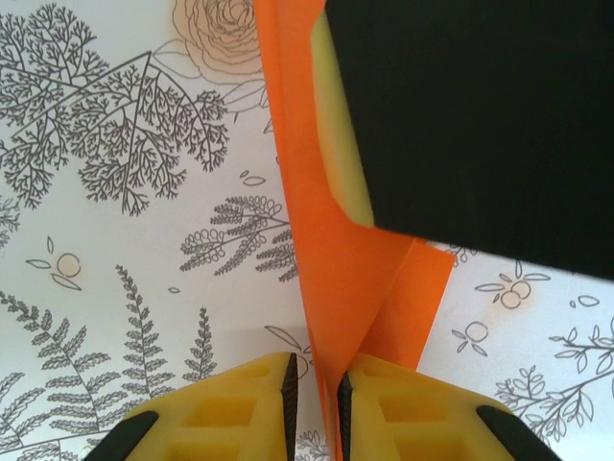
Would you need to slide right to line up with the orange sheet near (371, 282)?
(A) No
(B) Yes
(B) Yes

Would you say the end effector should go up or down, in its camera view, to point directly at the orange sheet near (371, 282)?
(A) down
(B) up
(B) up

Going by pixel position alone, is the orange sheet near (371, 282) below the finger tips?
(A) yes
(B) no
(B) no

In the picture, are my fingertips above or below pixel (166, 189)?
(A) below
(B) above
(A) below

